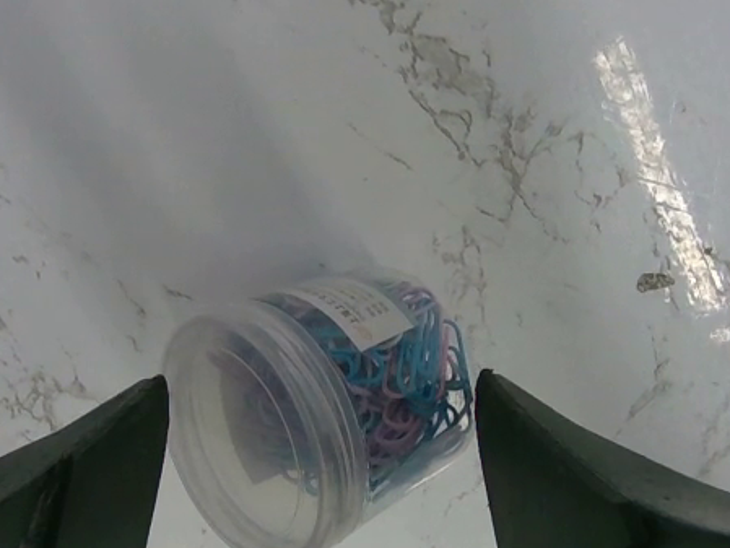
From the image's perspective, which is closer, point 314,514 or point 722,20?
point 314,514

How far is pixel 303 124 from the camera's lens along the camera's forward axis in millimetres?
171

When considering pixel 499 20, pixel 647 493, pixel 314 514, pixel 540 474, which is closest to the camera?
pixel 647 493

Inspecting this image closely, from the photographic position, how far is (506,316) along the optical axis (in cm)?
18.9

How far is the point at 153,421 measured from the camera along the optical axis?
0.132 meters

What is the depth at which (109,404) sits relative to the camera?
12.2 centimetres

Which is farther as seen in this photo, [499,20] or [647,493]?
[499,20]

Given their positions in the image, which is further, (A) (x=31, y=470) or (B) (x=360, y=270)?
(B) (x=360, y=270)

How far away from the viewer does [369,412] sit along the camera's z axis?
13.7cm

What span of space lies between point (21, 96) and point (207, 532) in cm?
14.6

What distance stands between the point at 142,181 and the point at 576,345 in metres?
0.134

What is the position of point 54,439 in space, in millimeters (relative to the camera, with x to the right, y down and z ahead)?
(-51, 27, 101)

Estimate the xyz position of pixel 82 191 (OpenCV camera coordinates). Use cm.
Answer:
(-7.9, -2.3, 17.4)

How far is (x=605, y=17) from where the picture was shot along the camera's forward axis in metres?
0.166

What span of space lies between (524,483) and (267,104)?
11.3 centimetres

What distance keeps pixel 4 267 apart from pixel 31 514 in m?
0.124

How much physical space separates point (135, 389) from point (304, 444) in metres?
0.038

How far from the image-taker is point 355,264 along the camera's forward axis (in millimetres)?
182

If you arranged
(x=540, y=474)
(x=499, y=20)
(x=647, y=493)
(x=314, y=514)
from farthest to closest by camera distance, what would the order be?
(x=499, y=20), (x=314, y=514), (x=540, y=474), (x=647, y=493)

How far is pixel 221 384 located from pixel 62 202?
0.245 ft

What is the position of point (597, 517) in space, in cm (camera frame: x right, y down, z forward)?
(3.0, 3.1, 8.2)

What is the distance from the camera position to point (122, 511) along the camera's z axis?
110 millimetres

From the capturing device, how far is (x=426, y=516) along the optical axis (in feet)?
0.685
